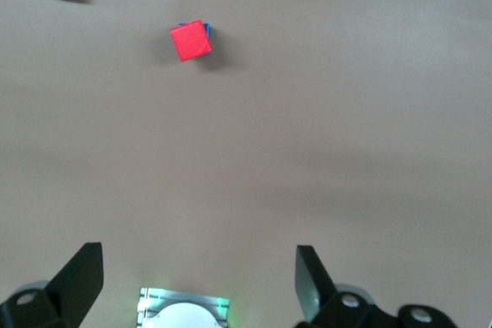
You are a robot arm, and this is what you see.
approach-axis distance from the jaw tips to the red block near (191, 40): 34.8 centimetres
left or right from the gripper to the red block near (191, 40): left
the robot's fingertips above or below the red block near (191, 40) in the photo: below
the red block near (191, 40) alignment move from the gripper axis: left by 3.5 centimetres / up by 15.9 centimetres
